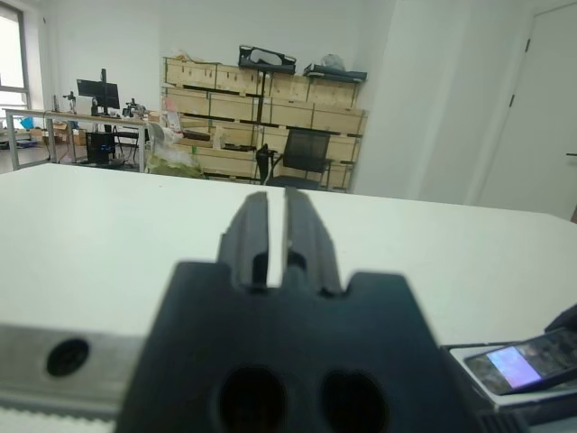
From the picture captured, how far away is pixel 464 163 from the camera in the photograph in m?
2.29

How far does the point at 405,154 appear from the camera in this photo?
8.350 feet

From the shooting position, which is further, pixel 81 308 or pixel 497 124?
pixel 497 124

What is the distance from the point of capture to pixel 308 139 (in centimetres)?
259.0

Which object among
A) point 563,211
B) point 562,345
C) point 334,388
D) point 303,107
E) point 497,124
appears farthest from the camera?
point 303,107

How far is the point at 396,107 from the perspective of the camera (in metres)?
2.42

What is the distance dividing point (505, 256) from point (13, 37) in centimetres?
544.7

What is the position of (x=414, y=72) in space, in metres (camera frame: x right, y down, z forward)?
(1.203, -1.262, 2.288)

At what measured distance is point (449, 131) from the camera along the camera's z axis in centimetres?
227.2

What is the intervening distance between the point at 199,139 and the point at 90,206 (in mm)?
2755

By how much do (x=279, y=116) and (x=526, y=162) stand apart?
2.16 m

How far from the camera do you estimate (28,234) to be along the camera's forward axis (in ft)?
1.03

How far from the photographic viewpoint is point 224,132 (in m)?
3.00

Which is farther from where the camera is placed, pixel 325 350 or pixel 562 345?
pixel 562 345

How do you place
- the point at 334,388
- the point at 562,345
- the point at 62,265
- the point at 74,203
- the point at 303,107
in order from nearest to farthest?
the point at 334,388
the point at 562,345
the point at 62,265
the point at 74,203
the point at 303,107

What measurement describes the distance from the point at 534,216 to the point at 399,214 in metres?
0.45

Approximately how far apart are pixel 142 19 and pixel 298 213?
4546mm

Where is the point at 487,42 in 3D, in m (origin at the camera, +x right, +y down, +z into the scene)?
(1.672, -1.385, 2.036)

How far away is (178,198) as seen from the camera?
514 millimetres

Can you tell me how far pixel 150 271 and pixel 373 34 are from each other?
3049mm

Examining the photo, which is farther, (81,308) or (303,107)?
(303,107)

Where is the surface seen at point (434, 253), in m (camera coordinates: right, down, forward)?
(0.242, 0.053, 0.404)

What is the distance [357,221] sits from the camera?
513 mm
